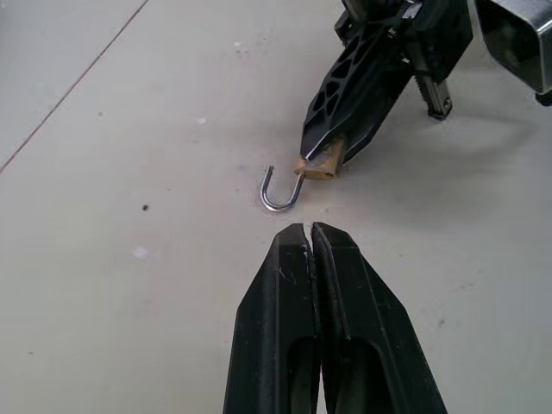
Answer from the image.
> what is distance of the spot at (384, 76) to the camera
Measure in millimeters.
That's 159 mm.
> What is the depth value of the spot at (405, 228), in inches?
6 in from the camera.
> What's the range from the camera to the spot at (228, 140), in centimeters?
I'd say 20 cm.
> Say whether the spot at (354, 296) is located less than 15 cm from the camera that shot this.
yes
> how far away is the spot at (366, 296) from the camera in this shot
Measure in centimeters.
About 7 cm.
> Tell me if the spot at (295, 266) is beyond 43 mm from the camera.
yes
